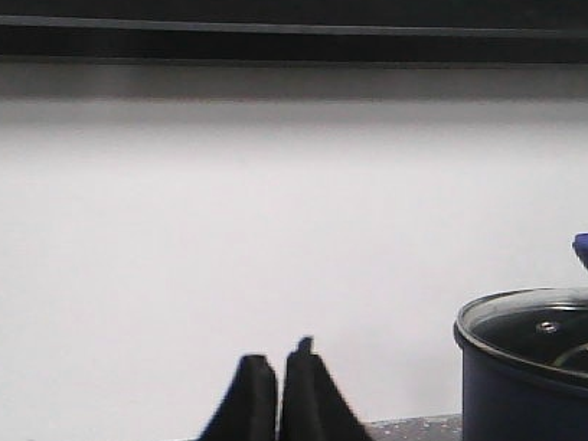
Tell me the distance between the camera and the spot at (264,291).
58.9 centimeters

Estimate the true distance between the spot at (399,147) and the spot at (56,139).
27.7 centimeters

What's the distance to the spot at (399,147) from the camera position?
60.1 centimeters

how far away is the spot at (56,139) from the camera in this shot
53.4 centimeters

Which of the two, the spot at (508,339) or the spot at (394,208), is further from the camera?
the spot at (394,208)

